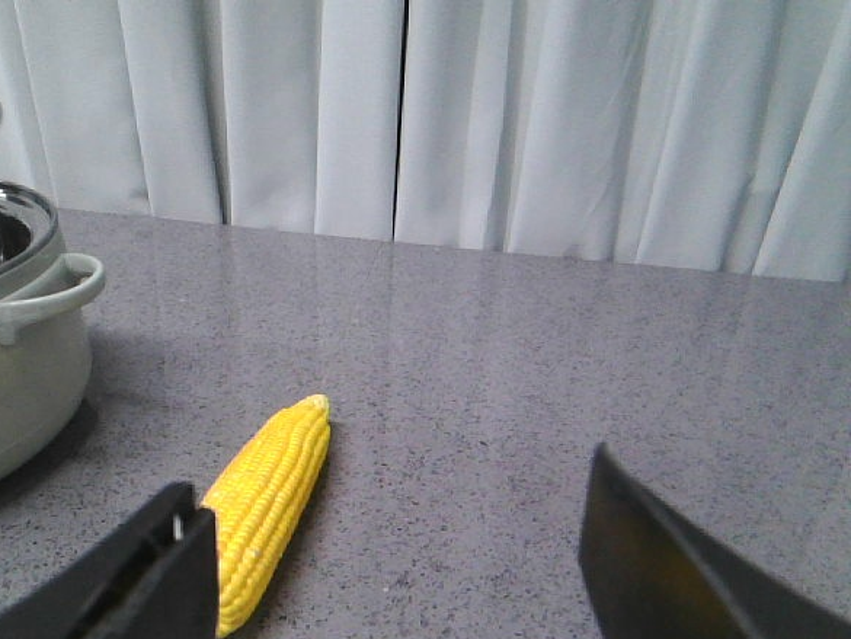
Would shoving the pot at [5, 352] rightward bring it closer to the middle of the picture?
yes
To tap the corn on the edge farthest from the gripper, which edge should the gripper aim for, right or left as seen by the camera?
left
